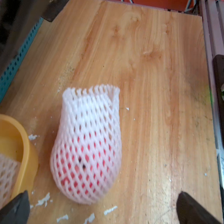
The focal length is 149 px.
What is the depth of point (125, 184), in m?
0.209
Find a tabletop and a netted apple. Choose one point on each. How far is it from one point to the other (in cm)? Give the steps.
Tabletop: at (152, 56), depth ~ 31.5 cm
Netted apple: at (88, 153), depth ~ 13.7 cm
Gap across the image ~ 19.1 cm
Depth gap = 31.5 - 13.7 = 17.8 cm
Distance = sqrt(gap across the image**2 + depth gap**2) = sqrt(19.1**2 + 17.8**2) = 26.1 cm
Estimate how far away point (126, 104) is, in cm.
26.4
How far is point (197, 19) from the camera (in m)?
0.373
